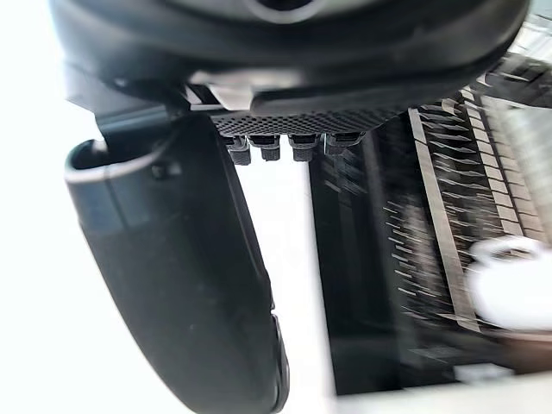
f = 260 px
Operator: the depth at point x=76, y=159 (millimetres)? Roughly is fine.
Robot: 48 mm
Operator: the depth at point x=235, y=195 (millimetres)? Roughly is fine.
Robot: 61 mm
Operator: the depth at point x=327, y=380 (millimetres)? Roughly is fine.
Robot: 240 mm
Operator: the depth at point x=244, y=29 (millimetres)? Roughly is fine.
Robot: 42 mm
